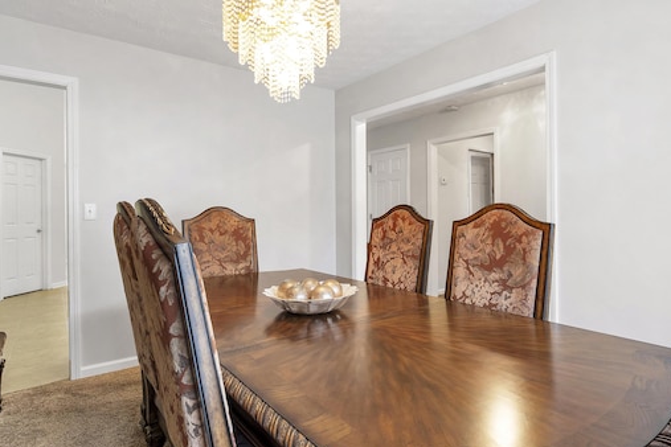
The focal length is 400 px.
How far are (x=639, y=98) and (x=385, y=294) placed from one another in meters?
1.62

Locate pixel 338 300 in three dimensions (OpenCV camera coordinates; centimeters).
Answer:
(1, 28, 147)

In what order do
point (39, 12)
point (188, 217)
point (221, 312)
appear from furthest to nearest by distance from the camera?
point (188, 217) > point (39, 12) > point (221, 312)

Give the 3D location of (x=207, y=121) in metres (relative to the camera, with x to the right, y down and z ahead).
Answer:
(-1.06, -0.85, 3.39)

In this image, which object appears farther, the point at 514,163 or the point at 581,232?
the point at 514,163

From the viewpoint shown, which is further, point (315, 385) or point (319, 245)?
point (319, 245)

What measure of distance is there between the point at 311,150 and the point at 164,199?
57.5 inches

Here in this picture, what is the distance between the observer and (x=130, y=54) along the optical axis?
3.04 metres

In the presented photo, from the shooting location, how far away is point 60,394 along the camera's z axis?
2.56 meters

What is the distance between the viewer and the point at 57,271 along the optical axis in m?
6.32

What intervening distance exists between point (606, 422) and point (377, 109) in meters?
3.24

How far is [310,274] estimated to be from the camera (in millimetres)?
2448

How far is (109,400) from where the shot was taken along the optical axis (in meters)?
2.48

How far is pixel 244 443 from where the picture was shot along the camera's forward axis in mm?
1103

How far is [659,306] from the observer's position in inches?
75.4

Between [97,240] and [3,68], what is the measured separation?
1.21m

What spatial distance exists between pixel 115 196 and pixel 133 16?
4.01 ft

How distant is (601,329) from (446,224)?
2.83 meters

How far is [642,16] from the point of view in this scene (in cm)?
195

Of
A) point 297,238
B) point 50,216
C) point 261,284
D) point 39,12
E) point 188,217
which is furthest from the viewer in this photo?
point 50,216

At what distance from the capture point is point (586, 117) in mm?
2187

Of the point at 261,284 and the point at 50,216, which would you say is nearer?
the point at 261,284

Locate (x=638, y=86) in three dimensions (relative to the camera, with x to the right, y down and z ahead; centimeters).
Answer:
(153, -69, 197)
